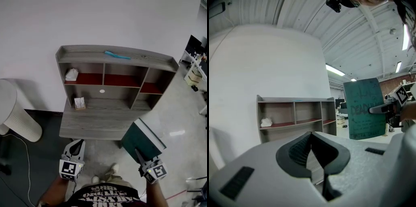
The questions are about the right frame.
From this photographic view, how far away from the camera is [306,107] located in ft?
2.417

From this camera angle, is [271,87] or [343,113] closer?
[271,87]

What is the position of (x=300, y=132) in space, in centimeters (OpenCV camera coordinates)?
(-14.1, 33.7, 66.1)

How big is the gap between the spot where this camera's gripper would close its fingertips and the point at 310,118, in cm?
65.6

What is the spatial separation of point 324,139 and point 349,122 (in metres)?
0.208

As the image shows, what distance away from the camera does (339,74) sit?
7.571ft

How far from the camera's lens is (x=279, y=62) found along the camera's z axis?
23.41 inches

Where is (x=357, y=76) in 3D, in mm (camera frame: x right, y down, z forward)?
(2919, -1734, 3298)

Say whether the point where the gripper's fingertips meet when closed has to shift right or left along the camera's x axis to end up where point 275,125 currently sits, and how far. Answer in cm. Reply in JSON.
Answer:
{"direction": "left", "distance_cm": 33.5}

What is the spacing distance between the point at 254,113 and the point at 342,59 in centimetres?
290.6

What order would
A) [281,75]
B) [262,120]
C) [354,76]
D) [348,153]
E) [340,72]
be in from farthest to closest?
[354,76]
[340,72]
[281,75]
[262,120]
[348,153]

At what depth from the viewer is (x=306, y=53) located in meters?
0.834

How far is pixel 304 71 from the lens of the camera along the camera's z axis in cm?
77.5

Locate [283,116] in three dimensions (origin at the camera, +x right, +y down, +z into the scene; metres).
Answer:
(-0.302, 0.137, 0.584)

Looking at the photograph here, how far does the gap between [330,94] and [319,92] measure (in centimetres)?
22.7

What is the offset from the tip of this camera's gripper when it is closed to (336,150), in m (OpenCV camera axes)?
(0.023, -0.004, -0.059)

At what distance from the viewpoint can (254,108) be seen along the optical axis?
43.6 cm

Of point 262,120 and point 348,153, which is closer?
point 348,153

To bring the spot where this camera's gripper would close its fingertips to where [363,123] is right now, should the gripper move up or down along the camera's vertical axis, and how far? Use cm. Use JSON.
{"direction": "down", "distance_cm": 3.1}

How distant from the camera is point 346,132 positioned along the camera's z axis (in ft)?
7.699

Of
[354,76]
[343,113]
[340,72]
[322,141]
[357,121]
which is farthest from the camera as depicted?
[354,76]

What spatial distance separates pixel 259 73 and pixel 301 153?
77.7cm

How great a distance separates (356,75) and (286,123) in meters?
4.395

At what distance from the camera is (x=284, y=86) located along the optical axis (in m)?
0.617

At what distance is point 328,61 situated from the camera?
204.8 cm

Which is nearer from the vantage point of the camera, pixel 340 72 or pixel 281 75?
pixel 281 75

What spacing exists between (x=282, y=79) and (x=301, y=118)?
1.646 feet
